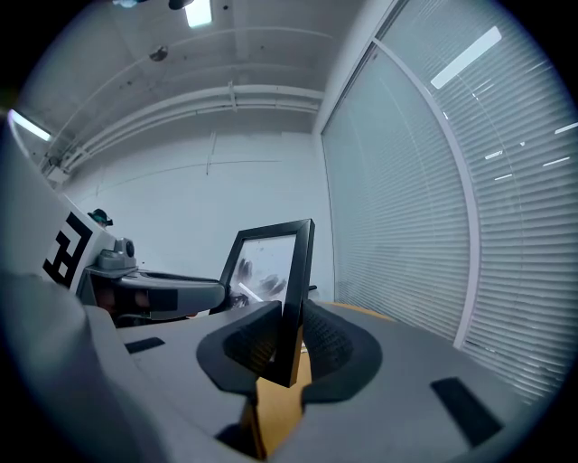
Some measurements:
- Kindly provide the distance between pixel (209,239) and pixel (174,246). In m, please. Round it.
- 0.5 meters
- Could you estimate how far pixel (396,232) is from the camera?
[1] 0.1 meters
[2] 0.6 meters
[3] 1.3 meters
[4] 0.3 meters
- 2
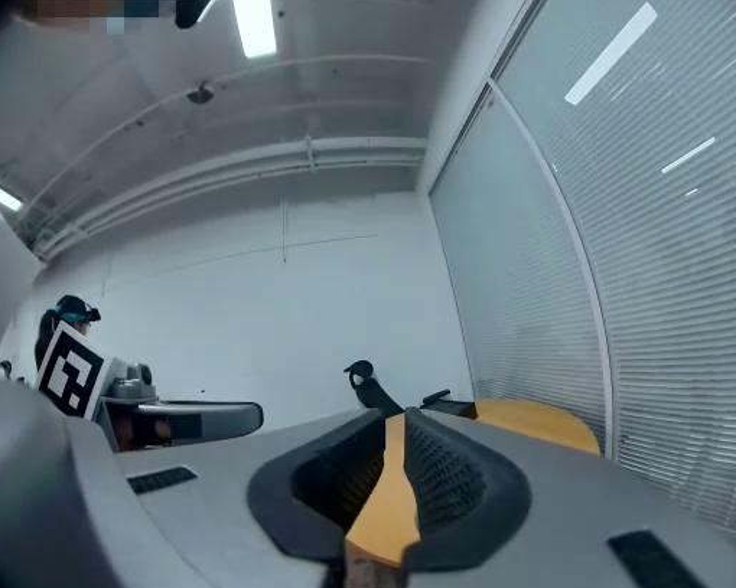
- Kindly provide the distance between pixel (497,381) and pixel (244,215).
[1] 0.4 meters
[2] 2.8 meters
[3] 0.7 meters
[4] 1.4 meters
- 2
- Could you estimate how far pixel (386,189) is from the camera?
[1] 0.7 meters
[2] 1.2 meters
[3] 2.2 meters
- 3
